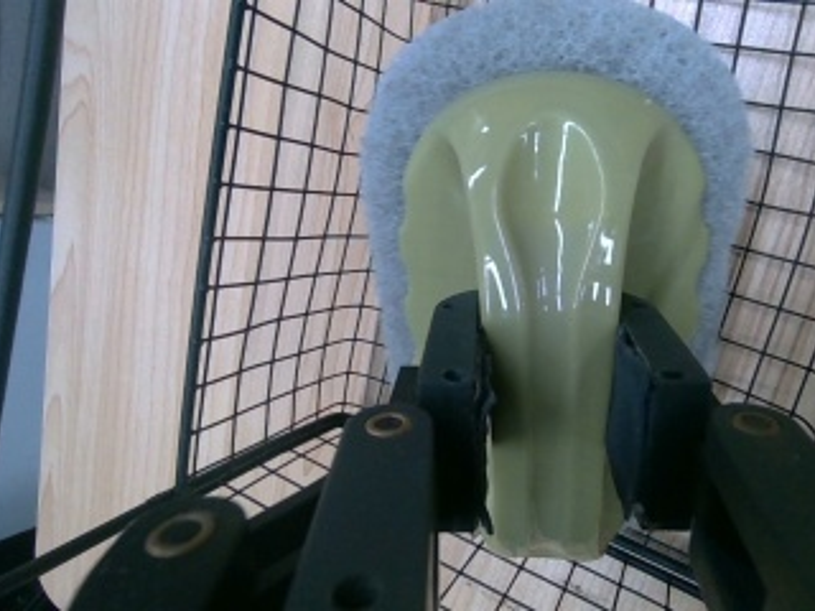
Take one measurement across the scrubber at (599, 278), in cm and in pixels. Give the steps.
Actual span ≈ 7.3 cm
Endpoints: (378, 278), (724, 278)
Span in pixels = 724 - 378 = 346 px
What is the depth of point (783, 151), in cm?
14.9
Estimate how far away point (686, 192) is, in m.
0.099
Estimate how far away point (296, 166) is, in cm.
21.7
